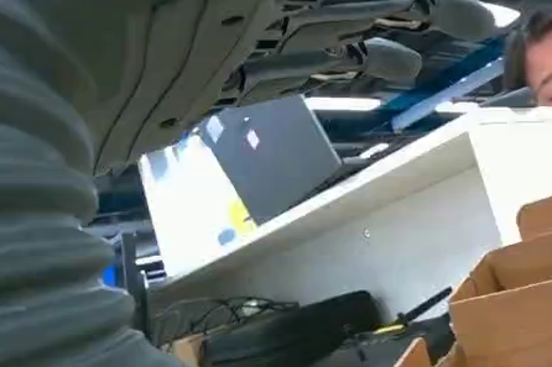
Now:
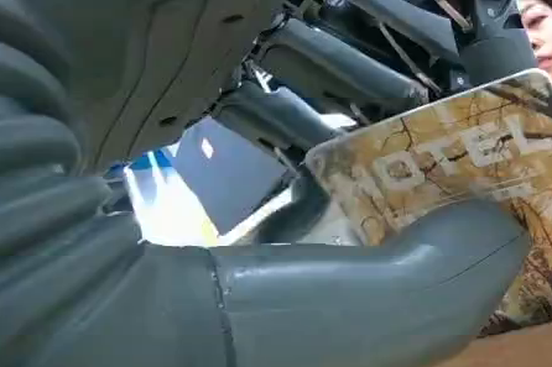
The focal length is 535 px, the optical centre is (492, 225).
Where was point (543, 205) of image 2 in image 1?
out of view
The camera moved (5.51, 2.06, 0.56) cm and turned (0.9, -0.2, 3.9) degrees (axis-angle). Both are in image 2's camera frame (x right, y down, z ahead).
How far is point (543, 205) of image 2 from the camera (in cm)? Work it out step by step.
In image 1: out of view, so can't triangulate
Depth by eye: about 11.1 cm
